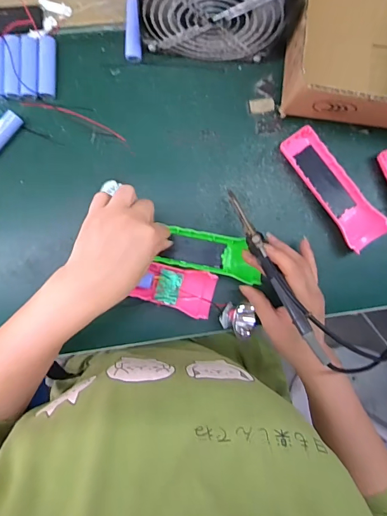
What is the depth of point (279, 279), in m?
0.372
